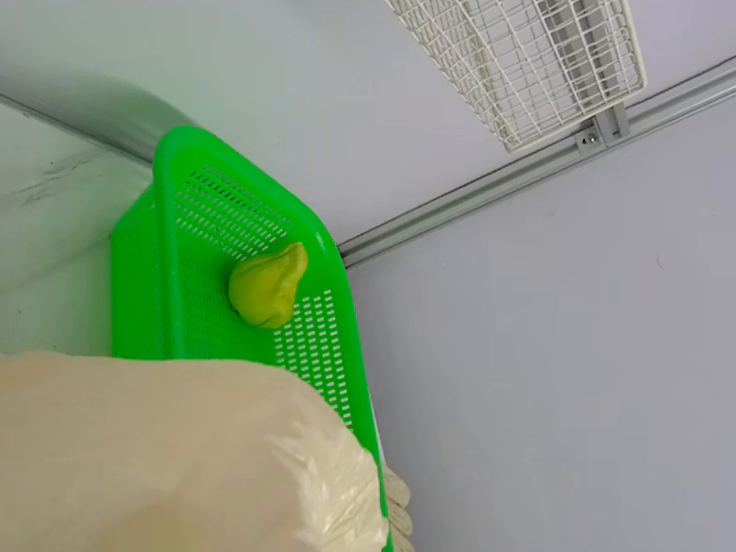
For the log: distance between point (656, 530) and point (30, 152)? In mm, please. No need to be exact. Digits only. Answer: 742
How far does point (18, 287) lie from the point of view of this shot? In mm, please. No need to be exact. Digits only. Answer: 422
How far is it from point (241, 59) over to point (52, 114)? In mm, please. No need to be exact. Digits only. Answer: 161
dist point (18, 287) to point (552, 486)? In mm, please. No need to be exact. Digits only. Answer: 646
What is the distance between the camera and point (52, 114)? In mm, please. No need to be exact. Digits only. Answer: 522
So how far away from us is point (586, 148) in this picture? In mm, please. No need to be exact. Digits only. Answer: 827
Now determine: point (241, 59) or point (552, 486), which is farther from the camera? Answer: point (552, 486)
